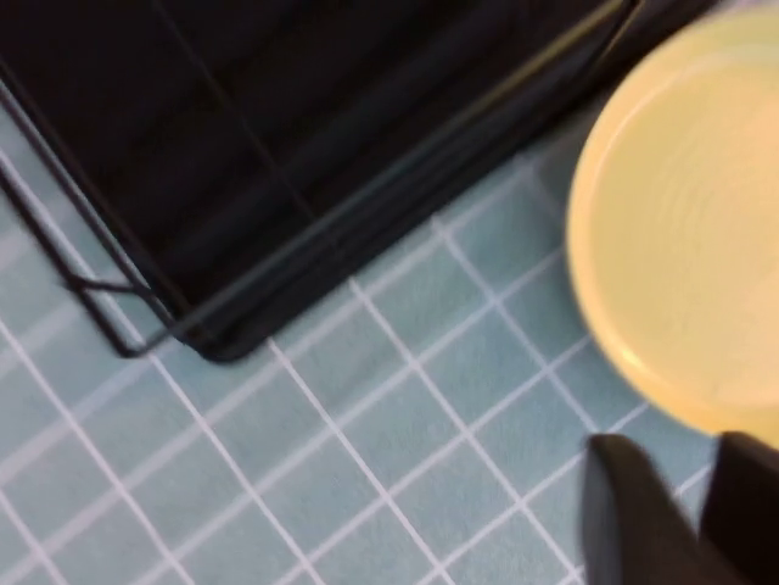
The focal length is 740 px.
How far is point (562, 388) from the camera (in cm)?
37.6
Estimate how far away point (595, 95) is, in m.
0.39
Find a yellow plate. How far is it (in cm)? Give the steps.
Location: (674, 207)
Opposite edges: (673, 38), (673, 414)
Apparent span = 414 - 38 = 376 px
Actual span ~ 17.8 cm
Depth = focal length * actual span / apparent span = 740 * 17.8 / 376 = 35.0 cm
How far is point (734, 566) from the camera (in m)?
0.11
